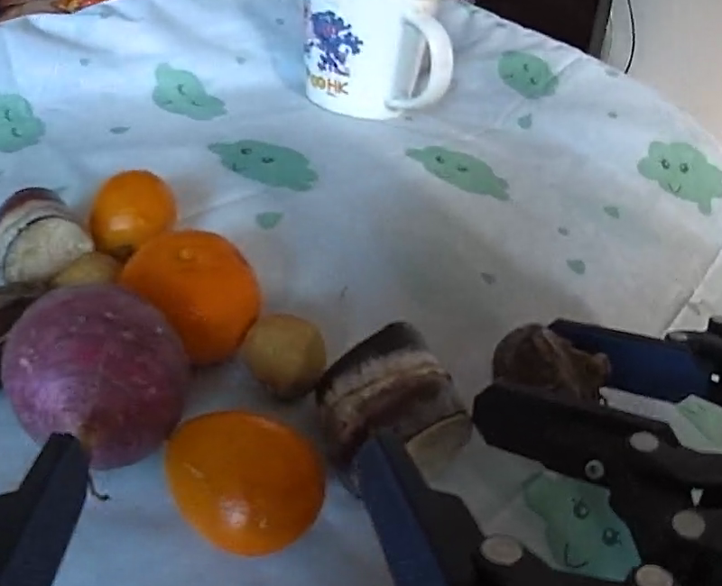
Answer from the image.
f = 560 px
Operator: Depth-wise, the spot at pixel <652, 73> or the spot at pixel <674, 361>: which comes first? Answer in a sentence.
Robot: That's the spot at pixel <674, 361>.
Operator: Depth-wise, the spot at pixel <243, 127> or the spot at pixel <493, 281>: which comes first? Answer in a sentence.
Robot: That's the spot at pixel <493, 281>.
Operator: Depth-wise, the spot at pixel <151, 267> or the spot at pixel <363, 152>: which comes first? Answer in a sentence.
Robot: That's the spot at pixel <151, 267>.
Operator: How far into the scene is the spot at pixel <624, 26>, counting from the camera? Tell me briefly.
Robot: Somewhere near 1257 mm.
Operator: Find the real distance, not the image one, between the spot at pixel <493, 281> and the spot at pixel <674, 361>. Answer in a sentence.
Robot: I'd say 104 mm.
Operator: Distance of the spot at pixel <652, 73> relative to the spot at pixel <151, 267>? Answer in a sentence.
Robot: My estimate is 1514 mm.
